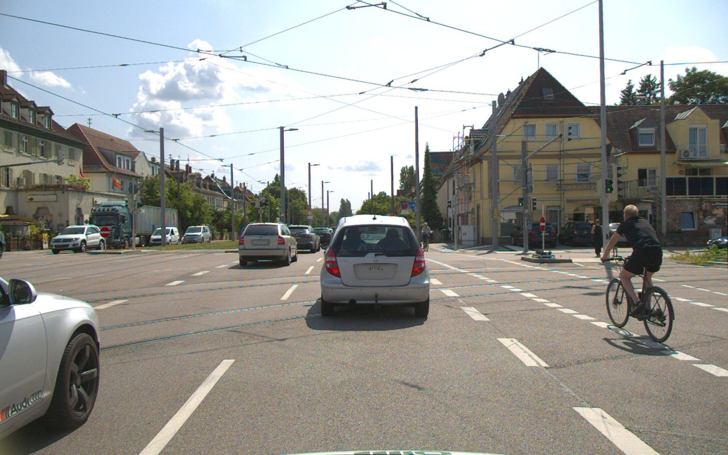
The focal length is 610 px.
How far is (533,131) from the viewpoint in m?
44.9

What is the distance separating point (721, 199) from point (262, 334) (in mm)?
39596

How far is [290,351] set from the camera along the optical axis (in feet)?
23.4

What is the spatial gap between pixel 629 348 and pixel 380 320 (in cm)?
351

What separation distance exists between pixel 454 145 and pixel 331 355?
44.5 meters

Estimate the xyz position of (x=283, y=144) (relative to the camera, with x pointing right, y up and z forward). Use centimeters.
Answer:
(-669, 586, 4719)

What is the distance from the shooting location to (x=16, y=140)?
175ft

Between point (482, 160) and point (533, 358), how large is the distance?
3877cm

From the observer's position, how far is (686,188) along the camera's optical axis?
39488mm

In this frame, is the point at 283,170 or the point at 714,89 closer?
the point at 283,170

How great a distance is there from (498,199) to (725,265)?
938 inches

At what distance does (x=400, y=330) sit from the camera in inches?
338

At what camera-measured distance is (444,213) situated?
73732mm

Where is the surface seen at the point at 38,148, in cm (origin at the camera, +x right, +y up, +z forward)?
(-3080, 665, 5680)

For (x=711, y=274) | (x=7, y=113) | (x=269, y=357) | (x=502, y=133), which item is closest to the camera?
(x=269, y=357)

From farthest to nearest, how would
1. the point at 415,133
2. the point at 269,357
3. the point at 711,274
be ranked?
1. the point at 415,133
2. the point at 711,274
3. the point at 269,357

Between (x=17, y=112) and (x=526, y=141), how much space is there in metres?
45.0

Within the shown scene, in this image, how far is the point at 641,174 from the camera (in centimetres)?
4832

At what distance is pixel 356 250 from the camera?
986 centimetres

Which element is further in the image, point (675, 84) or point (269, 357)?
point (675, 84)

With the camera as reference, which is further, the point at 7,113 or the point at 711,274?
the point at 7,113

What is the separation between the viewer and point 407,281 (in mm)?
9098

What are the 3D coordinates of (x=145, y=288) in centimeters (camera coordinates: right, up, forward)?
(-537, -147, 1461)
